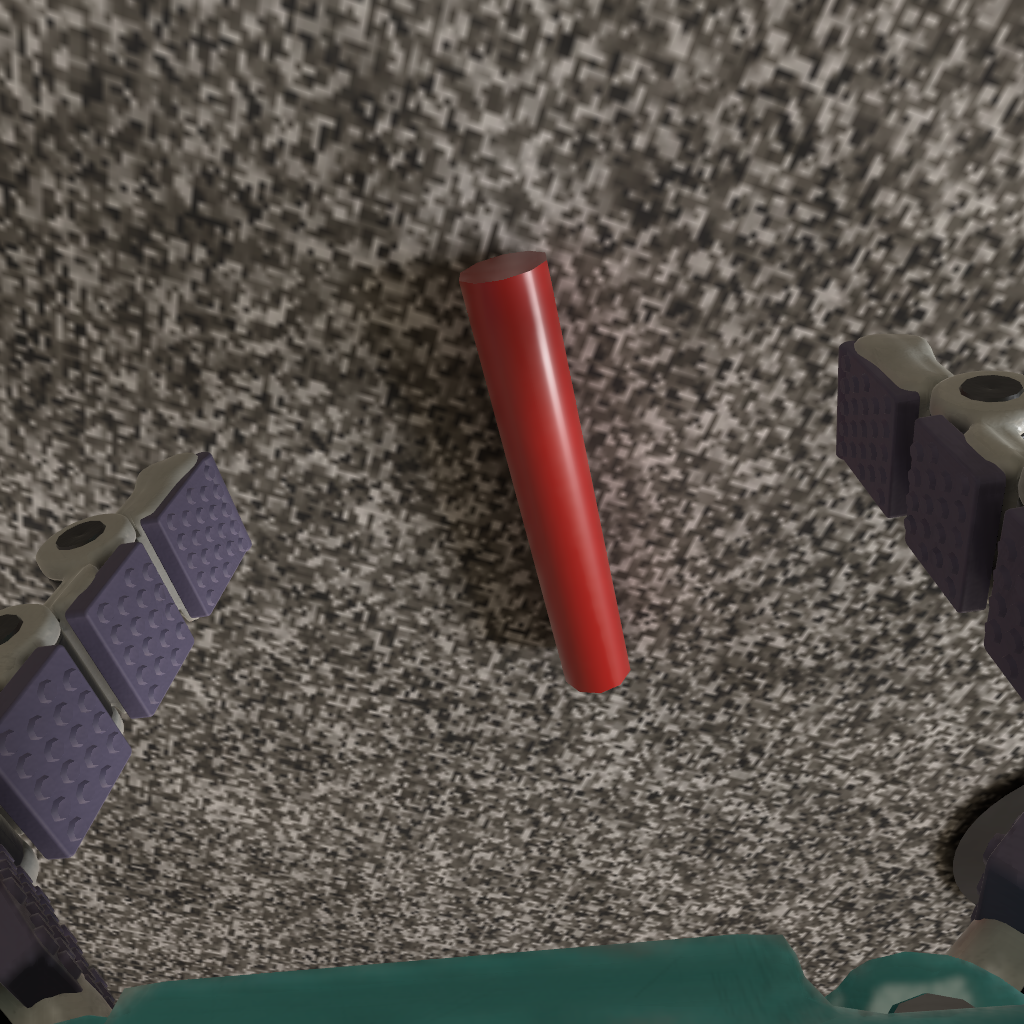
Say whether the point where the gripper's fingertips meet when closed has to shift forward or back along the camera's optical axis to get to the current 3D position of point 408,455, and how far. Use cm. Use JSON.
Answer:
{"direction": "forward", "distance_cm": 5.6}

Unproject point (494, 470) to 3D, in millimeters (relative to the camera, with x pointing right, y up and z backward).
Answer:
(-5, 11, -207)

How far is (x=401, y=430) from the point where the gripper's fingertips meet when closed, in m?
0.061

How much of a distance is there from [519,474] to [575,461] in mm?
14

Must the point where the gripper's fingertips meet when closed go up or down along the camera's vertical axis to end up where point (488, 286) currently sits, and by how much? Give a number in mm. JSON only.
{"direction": "up", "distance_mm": 35}

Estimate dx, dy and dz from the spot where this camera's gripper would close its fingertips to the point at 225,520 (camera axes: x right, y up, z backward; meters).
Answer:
(-0.057, -0.013, -0.003)

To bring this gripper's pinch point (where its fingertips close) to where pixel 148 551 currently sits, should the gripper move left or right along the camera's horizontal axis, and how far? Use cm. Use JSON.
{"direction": "left", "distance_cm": 6.4}

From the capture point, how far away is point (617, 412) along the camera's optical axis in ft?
0.648

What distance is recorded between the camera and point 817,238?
0.174 m

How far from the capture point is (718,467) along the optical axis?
0.206 metres

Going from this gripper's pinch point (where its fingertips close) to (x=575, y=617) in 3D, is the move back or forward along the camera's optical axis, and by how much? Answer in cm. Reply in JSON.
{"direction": "forward", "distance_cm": 6.0}

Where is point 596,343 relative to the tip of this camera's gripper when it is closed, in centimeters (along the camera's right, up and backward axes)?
(1.9, 2.9, -3.9)

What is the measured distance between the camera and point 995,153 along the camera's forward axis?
0.164m

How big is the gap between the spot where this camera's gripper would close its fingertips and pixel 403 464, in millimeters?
65

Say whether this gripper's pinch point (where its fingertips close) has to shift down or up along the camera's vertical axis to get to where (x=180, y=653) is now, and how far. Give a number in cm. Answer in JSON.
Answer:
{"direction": "down", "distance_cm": 3.5}

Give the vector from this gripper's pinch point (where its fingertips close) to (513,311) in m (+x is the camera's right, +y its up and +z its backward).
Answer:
(-0.001, 0.030, -0.015)

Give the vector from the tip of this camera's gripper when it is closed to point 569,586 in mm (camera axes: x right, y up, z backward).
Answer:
(13, -31, -54)

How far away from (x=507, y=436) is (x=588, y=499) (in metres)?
0.027

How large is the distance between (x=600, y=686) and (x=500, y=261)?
0.118 meters

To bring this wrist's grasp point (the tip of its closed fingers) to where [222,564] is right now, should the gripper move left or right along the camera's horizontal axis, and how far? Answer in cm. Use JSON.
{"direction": "left", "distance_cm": 5.7}
